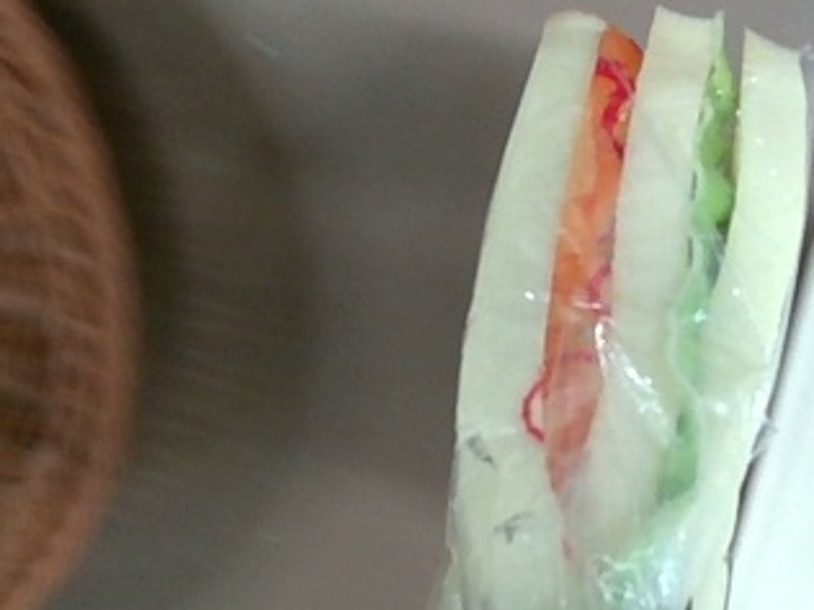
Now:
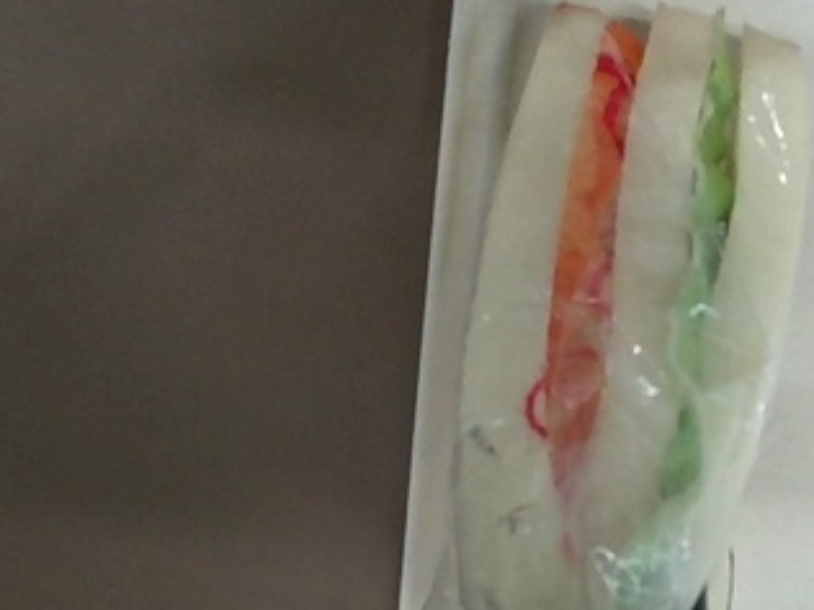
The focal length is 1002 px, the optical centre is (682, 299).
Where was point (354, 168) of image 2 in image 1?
hidden
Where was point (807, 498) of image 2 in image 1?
out of view
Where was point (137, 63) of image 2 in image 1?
hidden
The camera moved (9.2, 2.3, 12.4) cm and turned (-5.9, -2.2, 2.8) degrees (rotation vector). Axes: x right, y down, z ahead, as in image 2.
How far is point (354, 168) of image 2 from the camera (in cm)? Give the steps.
Same point in image 1: hidden, so can't triangulate
Estimated depth: about 21.4 cm
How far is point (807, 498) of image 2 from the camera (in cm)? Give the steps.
Same point in image 1: out of view, so can't triangulate
Estimated depth: about 23.5 cm
